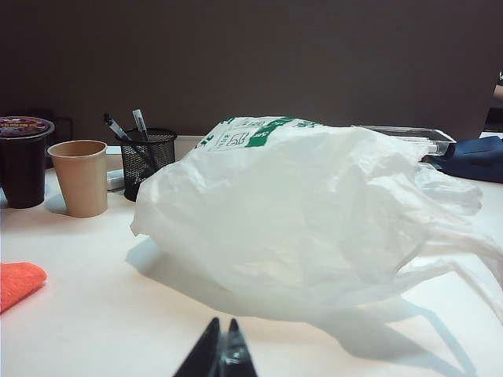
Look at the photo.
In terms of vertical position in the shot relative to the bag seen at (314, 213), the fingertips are further down.
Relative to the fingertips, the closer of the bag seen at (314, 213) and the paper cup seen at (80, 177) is the bag.
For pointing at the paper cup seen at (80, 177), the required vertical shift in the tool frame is down.
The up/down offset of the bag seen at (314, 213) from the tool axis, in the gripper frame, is 0.091 m down.
